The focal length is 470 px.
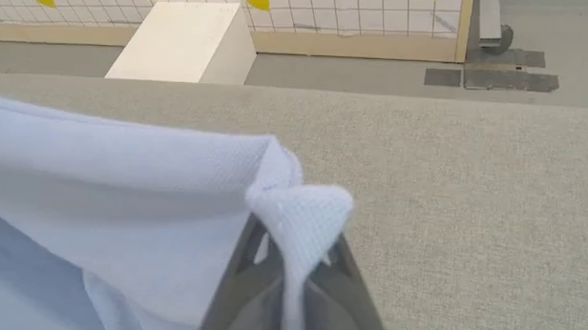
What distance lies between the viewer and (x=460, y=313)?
340mm

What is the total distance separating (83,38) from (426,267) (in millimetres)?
1218

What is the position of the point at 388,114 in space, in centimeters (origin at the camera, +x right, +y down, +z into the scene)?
(9.6, -5.0, 48.0)

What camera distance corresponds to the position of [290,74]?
1078 mm

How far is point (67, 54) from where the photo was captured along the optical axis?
1294 millimetres

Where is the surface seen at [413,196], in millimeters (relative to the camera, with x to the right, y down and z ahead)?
(103, 28, 407)

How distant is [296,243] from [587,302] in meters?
0.330

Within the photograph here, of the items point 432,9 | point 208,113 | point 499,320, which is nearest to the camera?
point 499,320

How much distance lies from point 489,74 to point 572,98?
0.155 meters

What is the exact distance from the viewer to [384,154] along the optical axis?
0.444m

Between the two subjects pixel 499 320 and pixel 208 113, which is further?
pixel 208 113

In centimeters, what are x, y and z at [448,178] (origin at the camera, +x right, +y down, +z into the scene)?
(13.4, 1.2, 41.5)

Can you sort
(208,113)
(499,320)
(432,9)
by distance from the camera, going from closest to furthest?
(499,320)
(208,113)
(432,9)

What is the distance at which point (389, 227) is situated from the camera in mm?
390

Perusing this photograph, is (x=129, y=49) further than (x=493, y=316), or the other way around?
(x=129, y=49)

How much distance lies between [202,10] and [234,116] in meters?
0.618

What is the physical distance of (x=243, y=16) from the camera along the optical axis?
104.7 centimetres

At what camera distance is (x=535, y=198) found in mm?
389

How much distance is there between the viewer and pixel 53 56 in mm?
1300

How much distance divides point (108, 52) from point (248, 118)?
91.4 centimetres

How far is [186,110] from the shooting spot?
531 millimetres

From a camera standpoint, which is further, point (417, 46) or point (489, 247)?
point (417, 46)

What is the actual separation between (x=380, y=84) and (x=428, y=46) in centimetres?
12.5
